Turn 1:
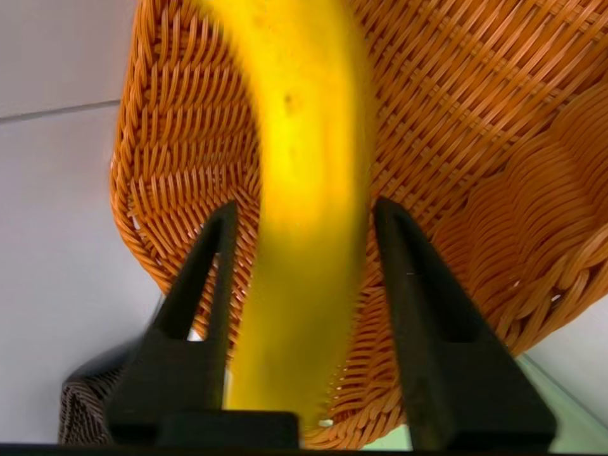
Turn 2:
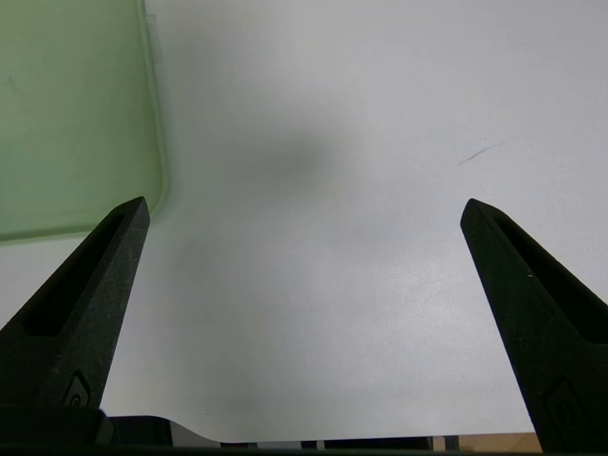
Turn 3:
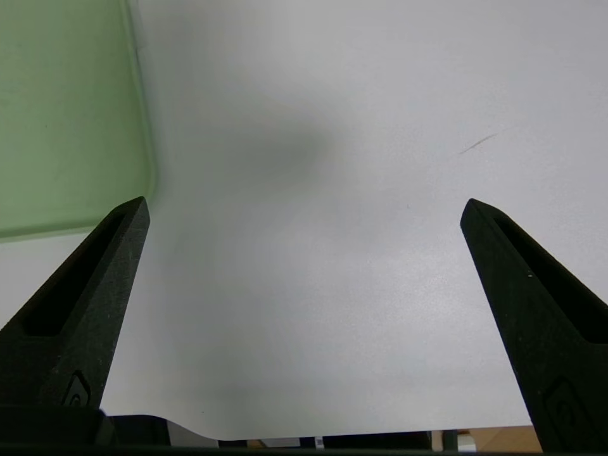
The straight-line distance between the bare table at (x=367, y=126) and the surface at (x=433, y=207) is 6.5 centimeters.
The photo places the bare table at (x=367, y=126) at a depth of 25.6 centimeters.
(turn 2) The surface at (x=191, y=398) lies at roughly 29.8 centimeters from the camera.
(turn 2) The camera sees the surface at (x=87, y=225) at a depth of 28.3 centimeters.
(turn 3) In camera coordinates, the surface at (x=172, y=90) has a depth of 25.5 centimeters.
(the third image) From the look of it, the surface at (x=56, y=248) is 27.5 centimeters from the camera.
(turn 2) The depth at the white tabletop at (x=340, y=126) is 26.9 centimeters.
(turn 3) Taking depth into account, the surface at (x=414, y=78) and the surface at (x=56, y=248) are 26.2 centimeters apart.
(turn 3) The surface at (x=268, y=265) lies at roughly 27.2 centimeters from the camera.
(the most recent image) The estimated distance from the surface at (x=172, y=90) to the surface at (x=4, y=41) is 11.7 centimeters.
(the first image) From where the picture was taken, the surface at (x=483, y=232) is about 17.4 centimeters away.
